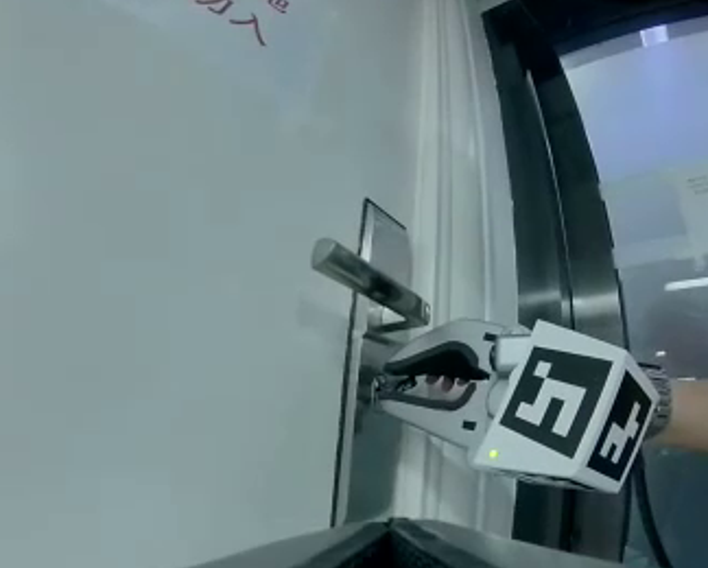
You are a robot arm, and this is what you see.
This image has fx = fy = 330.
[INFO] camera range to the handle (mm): 232
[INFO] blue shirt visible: nope
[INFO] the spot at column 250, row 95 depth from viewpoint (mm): 287
